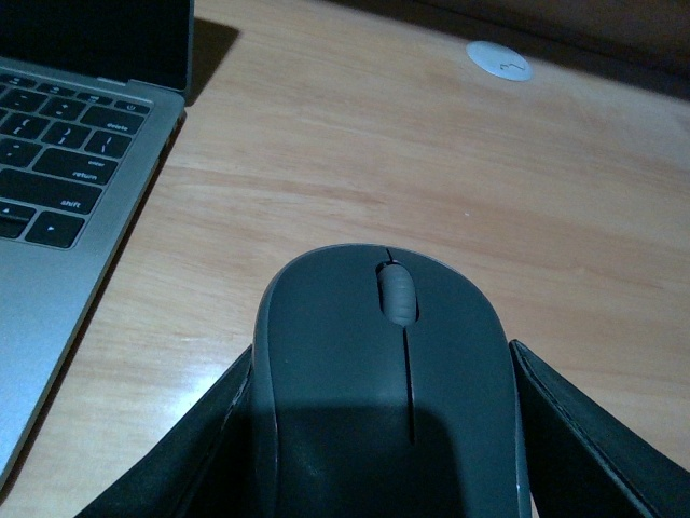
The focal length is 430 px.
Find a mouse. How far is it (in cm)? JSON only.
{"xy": [388, 399], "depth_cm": 7.6}
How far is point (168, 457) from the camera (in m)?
0.065
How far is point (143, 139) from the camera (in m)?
0.223
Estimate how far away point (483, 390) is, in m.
0.083
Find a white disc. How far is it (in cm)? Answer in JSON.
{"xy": [498, 60], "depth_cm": 41.1}
